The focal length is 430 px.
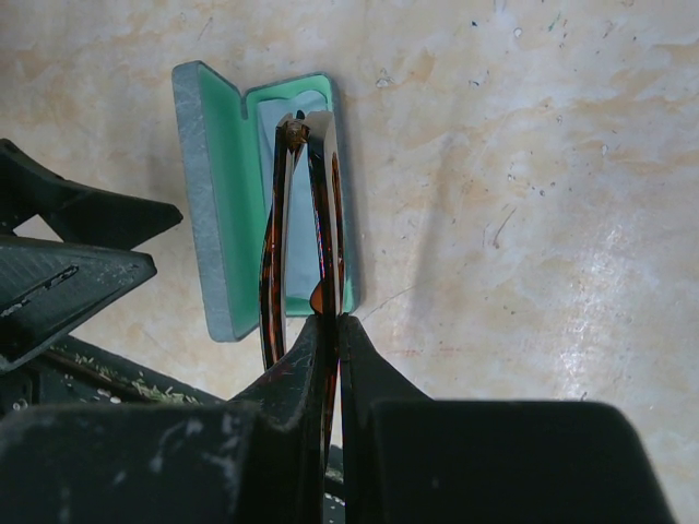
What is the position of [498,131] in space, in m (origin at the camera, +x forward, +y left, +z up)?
(0.259, -0.091, 0.081)

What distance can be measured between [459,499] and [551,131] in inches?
10.37

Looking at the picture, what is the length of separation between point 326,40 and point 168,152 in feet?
0.500

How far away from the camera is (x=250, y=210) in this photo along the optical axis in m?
0.286

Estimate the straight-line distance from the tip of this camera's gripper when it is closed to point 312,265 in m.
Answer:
0.162

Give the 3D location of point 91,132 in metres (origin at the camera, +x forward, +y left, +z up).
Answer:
(0.365, 0.222, 0.115)

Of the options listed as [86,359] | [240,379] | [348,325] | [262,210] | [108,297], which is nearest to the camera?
[348,325]

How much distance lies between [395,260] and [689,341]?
0.176m

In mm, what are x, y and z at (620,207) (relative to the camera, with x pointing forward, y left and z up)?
(243, -155, 33)

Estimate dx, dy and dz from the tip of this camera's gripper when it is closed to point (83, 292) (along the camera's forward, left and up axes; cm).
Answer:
(6.1, 12.8, 0.7)

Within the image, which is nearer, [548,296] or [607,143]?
[607,143]

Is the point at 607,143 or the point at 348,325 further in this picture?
the point at 607,143

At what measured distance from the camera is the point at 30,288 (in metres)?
0.201

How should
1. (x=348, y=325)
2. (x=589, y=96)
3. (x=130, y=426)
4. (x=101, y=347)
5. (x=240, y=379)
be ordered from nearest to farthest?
1. (x=130, y=426)
2. (x=348, y=325)
3. (x=589, y=96)
4. (x=240, y=379)
5. (x=101, y=347)

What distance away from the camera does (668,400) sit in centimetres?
24.8

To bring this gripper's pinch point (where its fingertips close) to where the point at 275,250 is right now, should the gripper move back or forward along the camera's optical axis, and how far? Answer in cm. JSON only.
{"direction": "back", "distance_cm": 1.8}

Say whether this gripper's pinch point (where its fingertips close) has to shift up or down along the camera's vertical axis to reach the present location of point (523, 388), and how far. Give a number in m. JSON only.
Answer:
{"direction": "down", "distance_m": 0.059}

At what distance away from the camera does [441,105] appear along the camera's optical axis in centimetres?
26.7

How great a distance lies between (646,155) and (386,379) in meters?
0.231

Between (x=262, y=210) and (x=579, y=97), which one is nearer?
(x=579, y=97)

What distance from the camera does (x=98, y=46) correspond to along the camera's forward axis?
34.9 cm

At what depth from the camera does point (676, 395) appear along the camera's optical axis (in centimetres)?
24.7

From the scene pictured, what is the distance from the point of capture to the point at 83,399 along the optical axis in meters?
0.414

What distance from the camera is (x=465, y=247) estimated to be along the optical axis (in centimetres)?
27.5

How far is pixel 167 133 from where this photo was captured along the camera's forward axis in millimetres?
338

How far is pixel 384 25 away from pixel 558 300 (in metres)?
0.205

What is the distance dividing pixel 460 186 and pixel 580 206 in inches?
2.78
